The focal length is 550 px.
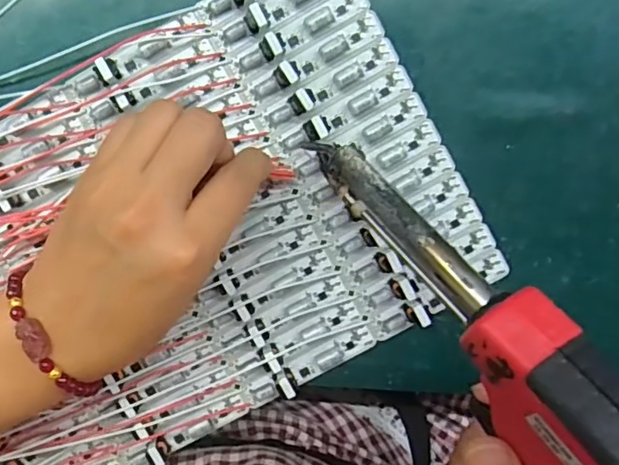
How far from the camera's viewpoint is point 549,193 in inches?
11.98

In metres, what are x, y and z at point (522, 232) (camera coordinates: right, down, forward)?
(0.104, 0.000, 0.305)

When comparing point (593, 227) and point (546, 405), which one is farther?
point (593, 227)

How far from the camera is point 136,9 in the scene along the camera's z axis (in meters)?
0.263

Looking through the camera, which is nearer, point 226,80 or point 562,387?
point 562,387

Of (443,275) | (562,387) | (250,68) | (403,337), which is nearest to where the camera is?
(562,387)

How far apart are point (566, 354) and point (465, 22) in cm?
16.8

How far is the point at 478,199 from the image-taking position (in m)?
0.298

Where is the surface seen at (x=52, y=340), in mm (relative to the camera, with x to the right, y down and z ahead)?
(-106, 45, 212)

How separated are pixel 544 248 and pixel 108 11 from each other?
0.251 meters

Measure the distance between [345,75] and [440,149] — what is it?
0.061 metres

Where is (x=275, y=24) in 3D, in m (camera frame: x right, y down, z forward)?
(-0.018, -0.102, 0.270)

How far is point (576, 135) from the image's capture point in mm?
302

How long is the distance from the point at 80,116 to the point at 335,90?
0.421 ft

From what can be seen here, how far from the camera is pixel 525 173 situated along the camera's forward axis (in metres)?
0.301

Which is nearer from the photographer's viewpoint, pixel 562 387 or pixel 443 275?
pixel 562 387

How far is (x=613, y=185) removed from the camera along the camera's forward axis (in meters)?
0.307

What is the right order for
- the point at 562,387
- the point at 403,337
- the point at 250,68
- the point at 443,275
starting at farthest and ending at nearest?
the point at 403,337
the point at 250,68
the point at 443,275
the point at 562,387

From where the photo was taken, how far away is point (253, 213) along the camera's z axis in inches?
10.98

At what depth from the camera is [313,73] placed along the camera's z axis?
277 millimetres

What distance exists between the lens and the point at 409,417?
37.7 cm

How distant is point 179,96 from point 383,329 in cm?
15.8

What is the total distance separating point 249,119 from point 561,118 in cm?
15.3
